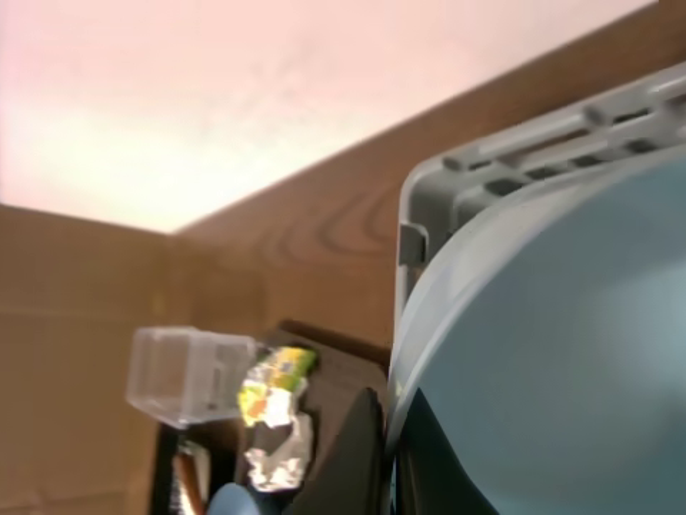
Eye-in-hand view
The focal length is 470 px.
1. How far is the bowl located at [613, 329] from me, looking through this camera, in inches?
Around 5.2 in.
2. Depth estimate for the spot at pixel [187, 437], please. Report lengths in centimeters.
Around 83.6 cm.
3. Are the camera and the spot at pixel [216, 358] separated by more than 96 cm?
No.
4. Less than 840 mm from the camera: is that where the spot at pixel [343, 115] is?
Yes.
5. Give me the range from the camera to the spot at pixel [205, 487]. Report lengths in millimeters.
Around 758 mm.
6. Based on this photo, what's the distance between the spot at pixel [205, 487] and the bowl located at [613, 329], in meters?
Around 0.776 m.
